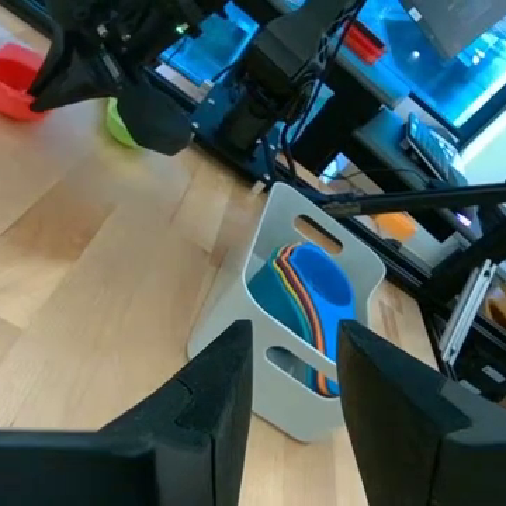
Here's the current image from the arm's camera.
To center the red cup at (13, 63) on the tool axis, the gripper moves 21.1 cm to the left and 7.9 cm up.
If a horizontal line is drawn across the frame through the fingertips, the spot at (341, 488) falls below it.
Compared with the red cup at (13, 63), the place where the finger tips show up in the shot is lower.
